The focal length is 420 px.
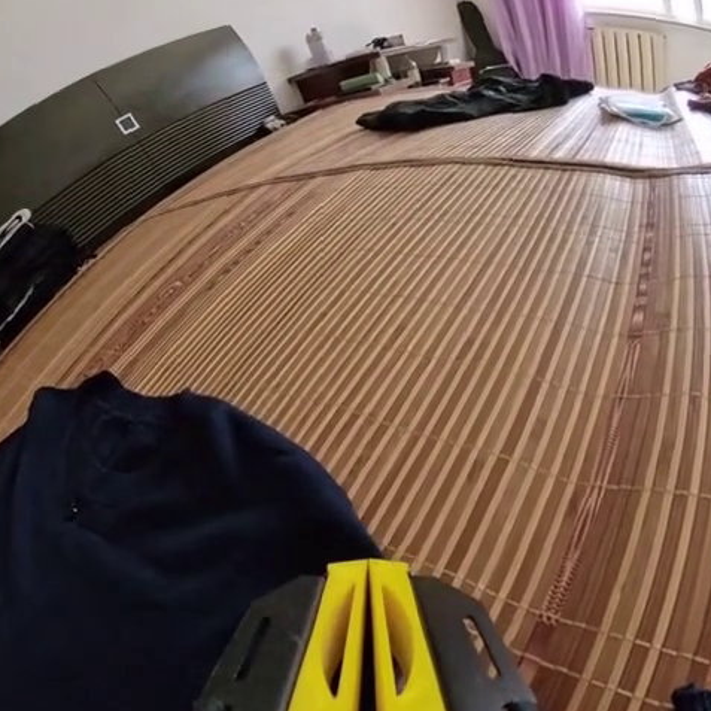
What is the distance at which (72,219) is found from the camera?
4.771ft

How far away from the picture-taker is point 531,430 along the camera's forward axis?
230mm

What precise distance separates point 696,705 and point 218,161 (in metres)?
2.251

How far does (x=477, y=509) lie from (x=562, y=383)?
0.345 feet

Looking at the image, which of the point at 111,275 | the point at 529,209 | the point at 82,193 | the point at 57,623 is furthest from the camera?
the point at 82,193

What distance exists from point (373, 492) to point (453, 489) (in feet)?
0.156

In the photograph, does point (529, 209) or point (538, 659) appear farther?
point (529, 209)

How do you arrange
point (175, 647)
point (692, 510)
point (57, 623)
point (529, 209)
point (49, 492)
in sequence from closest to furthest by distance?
point (692, 510)
point (175, 647)
point (57, 623)
point (49, 492)
point (529, 209)

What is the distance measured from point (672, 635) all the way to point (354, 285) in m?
0.376

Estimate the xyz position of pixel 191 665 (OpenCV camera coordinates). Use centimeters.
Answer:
(-9.5, 16.0, 17.3)

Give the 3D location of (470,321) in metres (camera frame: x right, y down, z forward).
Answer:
(0.087, -0.029, 0.326)

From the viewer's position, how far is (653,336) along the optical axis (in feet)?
0.821

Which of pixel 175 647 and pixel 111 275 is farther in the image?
pixel 111 275

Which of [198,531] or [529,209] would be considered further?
[529,209]

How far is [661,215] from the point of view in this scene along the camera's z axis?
0.371 m

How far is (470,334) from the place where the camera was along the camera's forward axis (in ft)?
1.031

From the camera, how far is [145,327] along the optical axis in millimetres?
544

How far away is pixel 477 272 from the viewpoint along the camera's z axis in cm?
37.8

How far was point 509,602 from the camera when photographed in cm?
15.8

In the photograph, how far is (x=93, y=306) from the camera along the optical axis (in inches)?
29.59

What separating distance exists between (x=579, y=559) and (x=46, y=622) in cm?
37.6

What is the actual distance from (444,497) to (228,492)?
13.7 centimetres

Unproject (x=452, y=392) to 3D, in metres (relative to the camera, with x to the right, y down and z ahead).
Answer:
(0.063, 0.023, 0.274)
